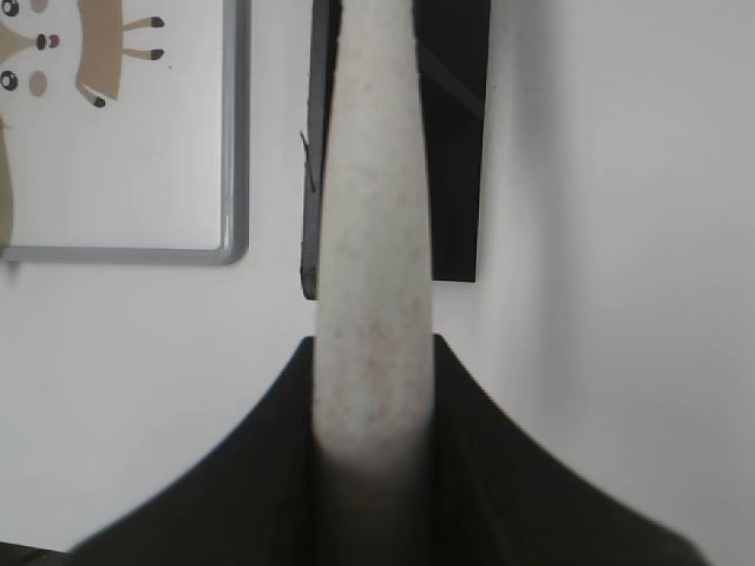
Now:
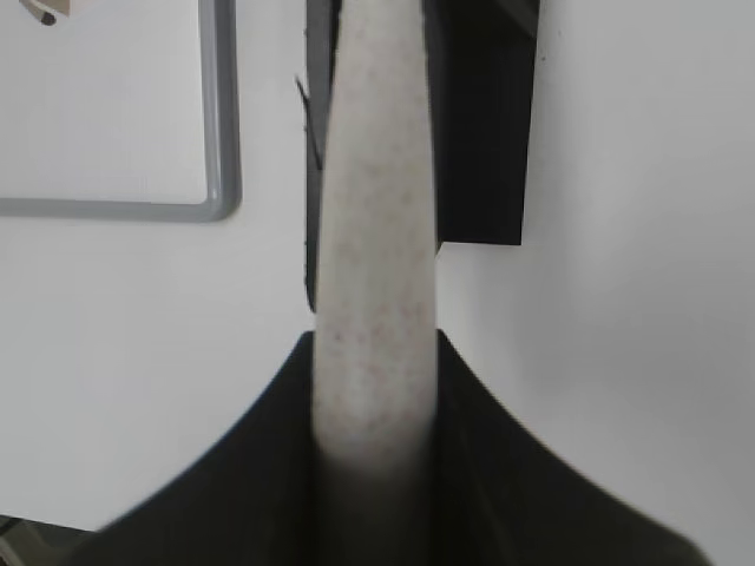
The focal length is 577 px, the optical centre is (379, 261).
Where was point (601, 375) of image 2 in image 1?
[547, 393]
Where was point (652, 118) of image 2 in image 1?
[574, 181]
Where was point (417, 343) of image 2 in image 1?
moved
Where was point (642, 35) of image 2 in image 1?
[562, 119]
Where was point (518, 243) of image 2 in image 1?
[472, 280]
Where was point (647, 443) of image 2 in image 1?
[589, 454]
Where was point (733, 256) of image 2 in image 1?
[645, 289]
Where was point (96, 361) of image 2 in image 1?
[110, 390]
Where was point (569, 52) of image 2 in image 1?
[508, 131]
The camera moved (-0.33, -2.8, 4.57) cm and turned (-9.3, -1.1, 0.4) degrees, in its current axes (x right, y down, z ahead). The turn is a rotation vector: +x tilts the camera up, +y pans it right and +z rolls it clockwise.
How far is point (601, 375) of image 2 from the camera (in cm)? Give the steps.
Match in image 1: (547, 393)
Lens distortion: small
Without the rotation = (547, 393) rotated by (9.3, 1.1, -0.4) degrees = (556, 296)
Disparity in y = 296 - 375 = -79 px
Pixels from centre = 296 - 261 = 35 px
Depth = (focal length * move down - pixels from centre * move ahead) / disparity = (577 * (-2.8) - 35 * 4.57) / (-79) = (-1615.6 - 159.95) / (-79) = -1775.55 / (-79) = 22.5 cm
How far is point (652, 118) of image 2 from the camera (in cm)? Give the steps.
Match in image 1: (574, 181)
Lens distortion: small
Without the rotation = (574, 181) rotated by (9.3, 1.1, -0.4) degrees = (593, 80)
Disparity in x = 593 - 652 = -59 px
Pixels from centre = 593 - 379 = 214 px
Depth = (focal length * move right - pixels from centre * move ahead) / disparity = (577 * (-0.33) - 214 * 4.57) / (-59) = (-190.41 - 977.98) / (-59) = -1168.39 / (-59) = 19.8 cm
